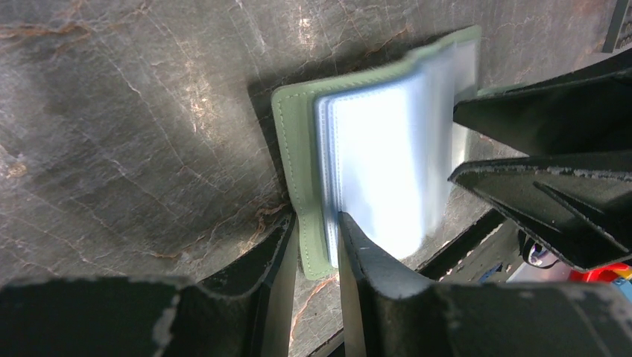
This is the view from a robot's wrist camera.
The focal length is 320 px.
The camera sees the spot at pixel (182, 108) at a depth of 0.106 m.
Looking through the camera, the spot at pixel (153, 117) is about 0.101 m away.
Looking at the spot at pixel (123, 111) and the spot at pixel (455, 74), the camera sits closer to the spot at pixel (123, 111).
